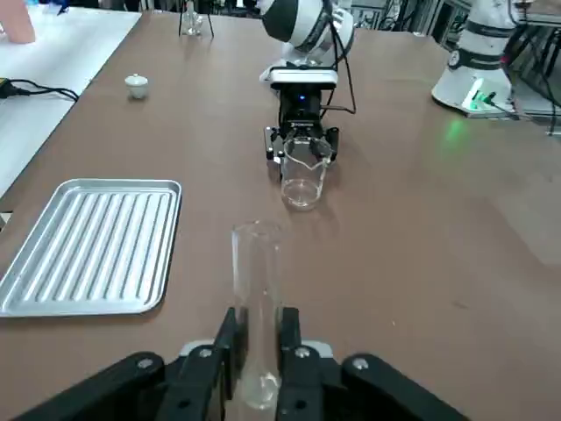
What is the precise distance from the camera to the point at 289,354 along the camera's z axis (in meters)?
0.11

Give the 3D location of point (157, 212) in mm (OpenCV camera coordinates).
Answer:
(-198, -4, 538)

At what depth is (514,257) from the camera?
553mm

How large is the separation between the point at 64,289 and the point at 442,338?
48.5cm

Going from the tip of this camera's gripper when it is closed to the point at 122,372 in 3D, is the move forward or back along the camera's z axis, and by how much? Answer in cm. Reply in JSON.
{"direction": "back", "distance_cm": 5.8}

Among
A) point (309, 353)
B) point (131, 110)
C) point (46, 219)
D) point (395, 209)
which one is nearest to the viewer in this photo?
point (309, 353)

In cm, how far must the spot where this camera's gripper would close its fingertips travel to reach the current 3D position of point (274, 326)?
2.2

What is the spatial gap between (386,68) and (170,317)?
1.06 metres

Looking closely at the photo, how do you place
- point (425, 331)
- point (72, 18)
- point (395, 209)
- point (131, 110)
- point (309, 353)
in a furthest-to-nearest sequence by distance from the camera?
1. point (72, 18)
2. point (131, 110)
3. point (395, 209)
4. point (425, 331)
5. point (309, 353)

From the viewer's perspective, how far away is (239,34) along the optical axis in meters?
1.23

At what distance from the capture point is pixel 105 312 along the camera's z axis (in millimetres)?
406

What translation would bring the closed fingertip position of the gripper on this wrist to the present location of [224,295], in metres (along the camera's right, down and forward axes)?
(-0.067, 0.055, 0.294)

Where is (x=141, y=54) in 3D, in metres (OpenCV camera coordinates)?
(-0.421, -0.481, 1.012)

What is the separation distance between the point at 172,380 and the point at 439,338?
1.393 ft

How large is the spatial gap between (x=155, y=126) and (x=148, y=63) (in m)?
0.36

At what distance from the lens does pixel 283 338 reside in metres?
0.12

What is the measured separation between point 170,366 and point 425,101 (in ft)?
3.39

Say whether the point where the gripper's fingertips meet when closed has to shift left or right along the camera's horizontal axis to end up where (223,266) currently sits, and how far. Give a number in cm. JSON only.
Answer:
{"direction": "left", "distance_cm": 7.4}

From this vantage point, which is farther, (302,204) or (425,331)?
(302,204)

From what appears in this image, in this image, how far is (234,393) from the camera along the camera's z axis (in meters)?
0.13

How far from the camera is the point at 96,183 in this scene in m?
0.57

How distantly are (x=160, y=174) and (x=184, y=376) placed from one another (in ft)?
1.86

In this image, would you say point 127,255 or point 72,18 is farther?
point 72,18

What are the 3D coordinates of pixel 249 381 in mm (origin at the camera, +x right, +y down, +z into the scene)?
(-13, 66, 134)

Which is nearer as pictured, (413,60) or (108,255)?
(108,255)

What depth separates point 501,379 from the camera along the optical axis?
40.3 cm

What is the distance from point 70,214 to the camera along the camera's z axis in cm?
51.7
